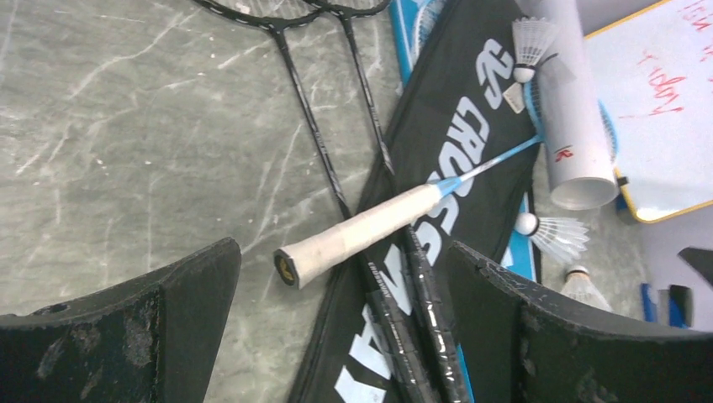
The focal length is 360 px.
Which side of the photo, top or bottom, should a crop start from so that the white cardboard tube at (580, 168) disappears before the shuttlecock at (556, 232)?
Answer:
top
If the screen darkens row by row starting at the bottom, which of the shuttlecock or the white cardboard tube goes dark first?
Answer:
the shuttlecock
